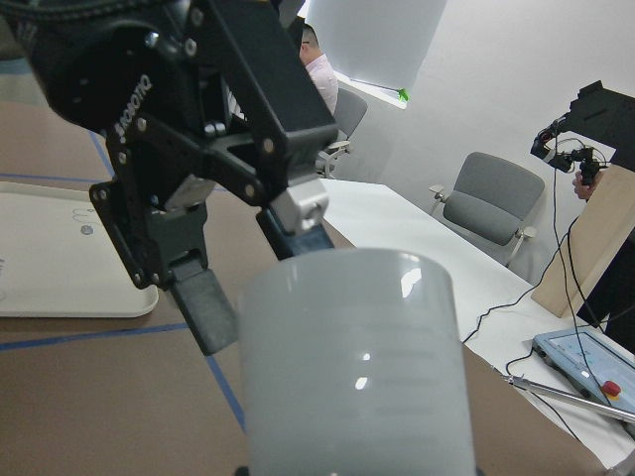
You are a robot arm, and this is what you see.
The depth at the spot at (425, 428) is 12.4 cm.
From the camera, the spot at (473, 380) is more distant than the spot at (219, 342) by 37.3 cm.
Seen from the camera, the spot at (195, 296) lies at a depth of 25.8 cm.
Along the camera's viewing axis, the spot at (476, 291) is 117.3 cm out.
In this photo, of the spot at (494, 46) and the spot at (593, 34), the more distant one is the spot at (494, 46).
